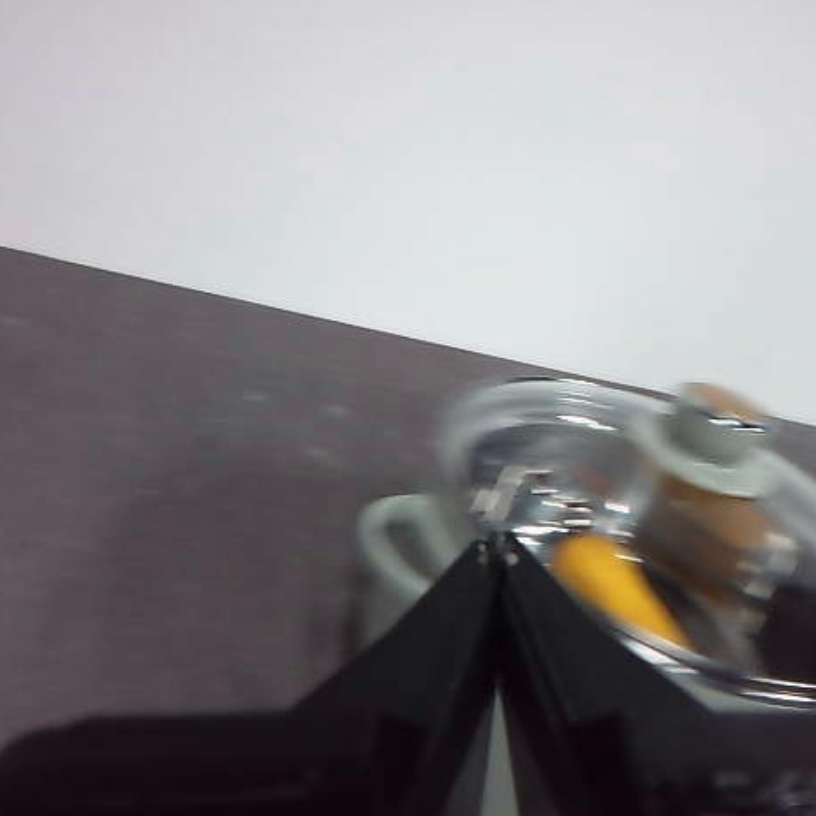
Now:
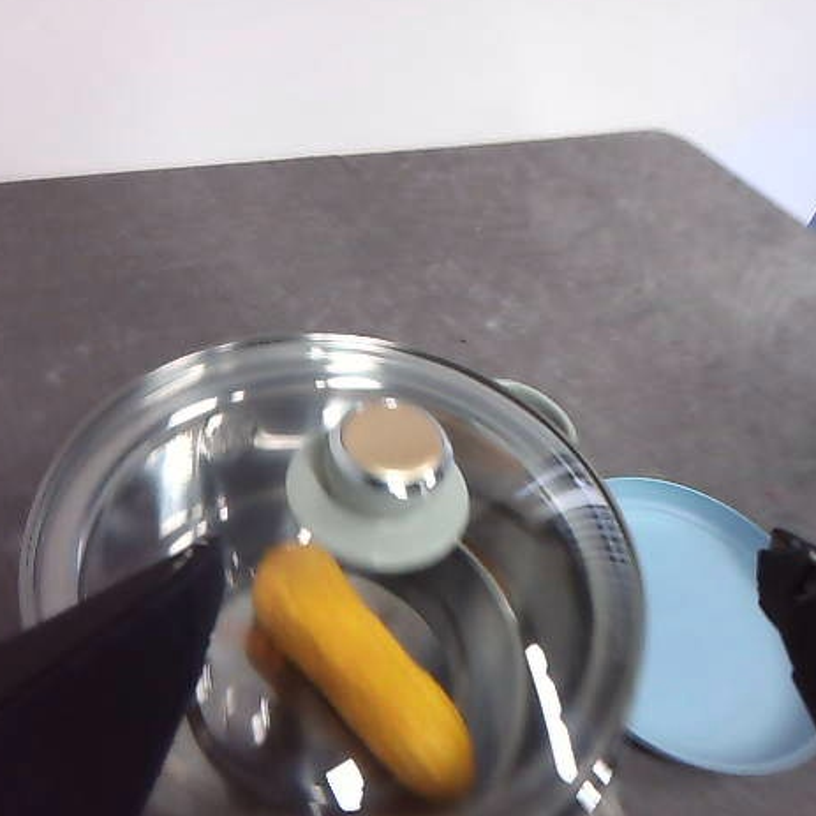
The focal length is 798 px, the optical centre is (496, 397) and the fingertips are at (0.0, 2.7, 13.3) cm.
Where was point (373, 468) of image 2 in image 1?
[716, 411]
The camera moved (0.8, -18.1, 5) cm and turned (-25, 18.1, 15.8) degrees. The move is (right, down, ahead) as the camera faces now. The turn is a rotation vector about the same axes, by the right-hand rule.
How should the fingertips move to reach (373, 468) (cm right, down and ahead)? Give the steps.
Same point in image 1: (716, 411)
Lens distortion: small
With the camera's turn undone = (716, 411) rotated by (25, -18.1, -15.8) degrees = (411, 18)
Parallax in y = 18 - 468 = -450 px
Pixels from centre = 18 - 397 = -379 px
Depth = (focal length * move down - pixels from centre * move ahead) / parallax = (798 * (-18.1) - (-379) * 5) / (-450) = (-14443.8 - (-1895)) / (-450) = -12548.8 / (-450) = 27.9 cm
Right of the camera = (x - centre x) * depth / focal length = (373 - 496) * 27.9 / 798 = -4.3 cm
Down from the camera = (y - centre y) * depth / focal length = (468 - 397) * 27.9 / 798 = 2.5 cm
Offset = (right, down, depth) - fingertips = (-4.3, 2.5, 27.9) - (0.0, 2.7, 13.3) = (-4.3, -0.2, 14.6) cm
Between the fingers? no
